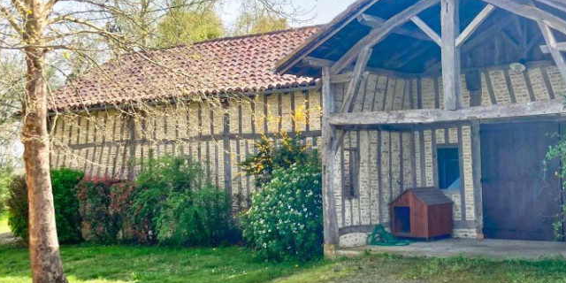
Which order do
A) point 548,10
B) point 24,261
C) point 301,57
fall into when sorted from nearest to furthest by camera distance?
point 548,10 < point 301,57 < point 24,261

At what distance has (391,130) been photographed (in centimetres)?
1244

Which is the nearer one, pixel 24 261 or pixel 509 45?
pixel 509 45

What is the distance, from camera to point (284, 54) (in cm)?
1541

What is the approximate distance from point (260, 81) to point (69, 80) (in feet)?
16.4

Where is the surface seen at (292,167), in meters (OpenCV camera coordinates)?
(0.15, 0.43, 12.03)

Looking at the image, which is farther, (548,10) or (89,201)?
(89,201)

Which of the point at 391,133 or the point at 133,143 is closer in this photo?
the point at 391,133

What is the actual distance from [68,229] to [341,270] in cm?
822

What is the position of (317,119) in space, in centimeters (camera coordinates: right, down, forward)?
(61, -38, 1298)

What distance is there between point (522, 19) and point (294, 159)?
447cm

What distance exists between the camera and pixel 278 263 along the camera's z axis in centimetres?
1144

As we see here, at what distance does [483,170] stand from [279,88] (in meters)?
3.93

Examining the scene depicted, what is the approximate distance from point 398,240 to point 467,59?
3.19 meters

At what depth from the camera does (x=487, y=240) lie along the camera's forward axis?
11.8 metres

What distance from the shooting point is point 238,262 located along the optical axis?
39.1ft

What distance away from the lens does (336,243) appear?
11.2 m

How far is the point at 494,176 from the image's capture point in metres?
12.0

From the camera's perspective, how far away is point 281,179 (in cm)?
1187

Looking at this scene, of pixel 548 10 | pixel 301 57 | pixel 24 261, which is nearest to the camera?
pixel 548 10

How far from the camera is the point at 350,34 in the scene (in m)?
11.0

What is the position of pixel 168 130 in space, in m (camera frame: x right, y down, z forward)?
(-2.35, -0.23, 15.24)

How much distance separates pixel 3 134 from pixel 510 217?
785 centimetres
